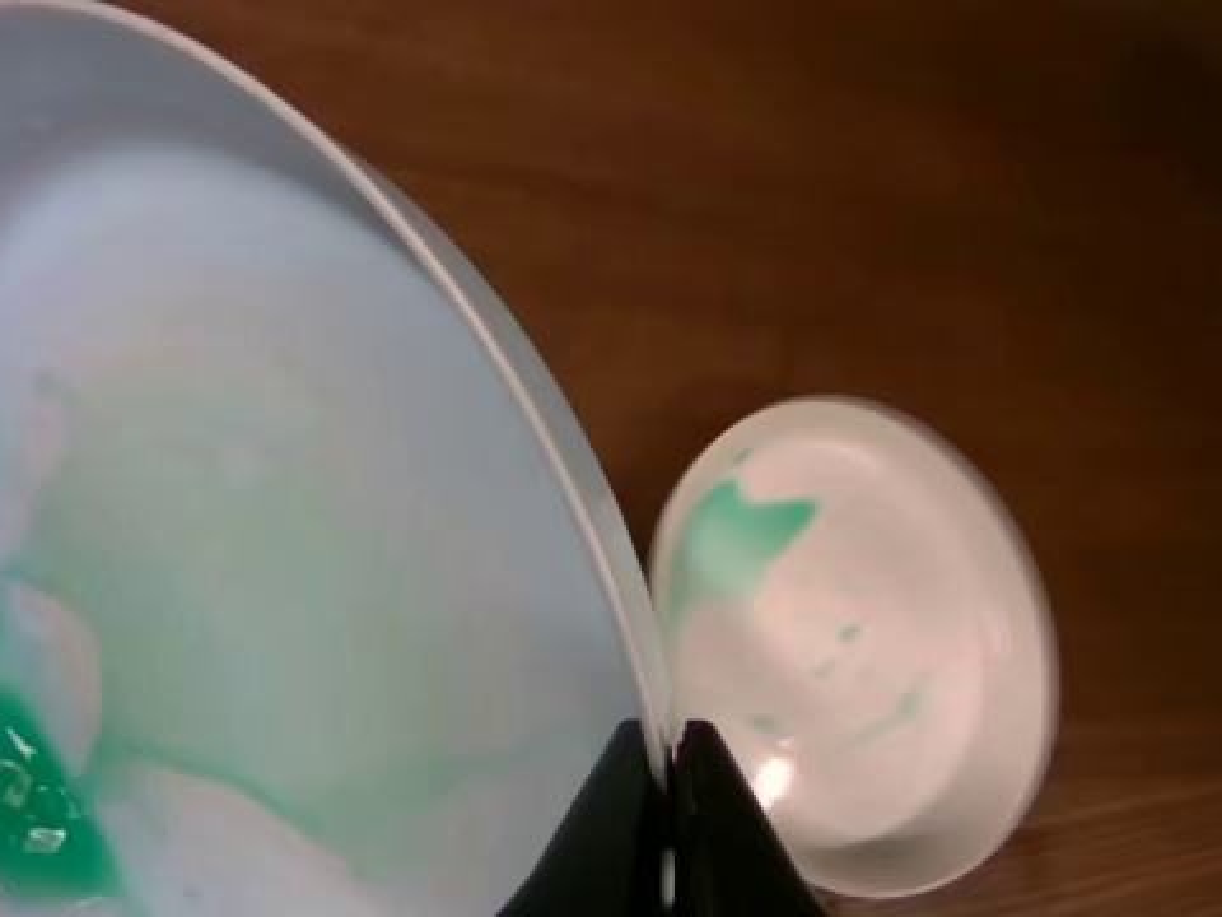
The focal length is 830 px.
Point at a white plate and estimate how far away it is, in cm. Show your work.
Position in the image: (843, 587)
Opposite edges: (706, 455), (1015, 824)
Apparent span = sqrt((1015 - 706)**2 + (824 - 455)**2) = 481 px
Actual span ~ 19.2 cm
Depth = focal length * actual span / apparent span = 830 * 19.2 / 481 = 33.1 cm
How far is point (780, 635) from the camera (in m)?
0.319
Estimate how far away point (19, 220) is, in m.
0.126
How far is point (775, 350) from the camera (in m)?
0.372
